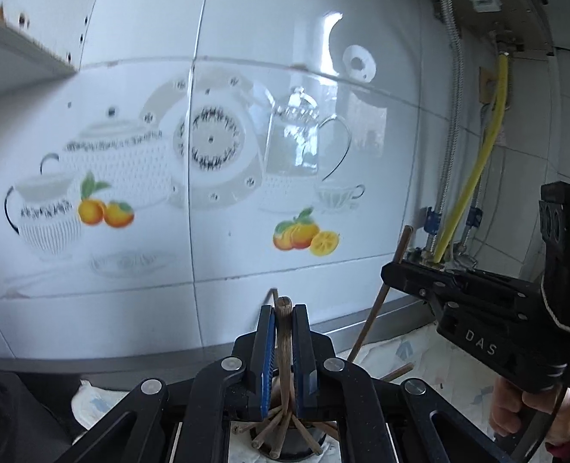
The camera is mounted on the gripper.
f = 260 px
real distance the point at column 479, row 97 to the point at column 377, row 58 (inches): 12.9
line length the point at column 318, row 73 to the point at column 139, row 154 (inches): 8.6
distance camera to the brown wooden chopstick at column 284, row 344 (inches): 4.7
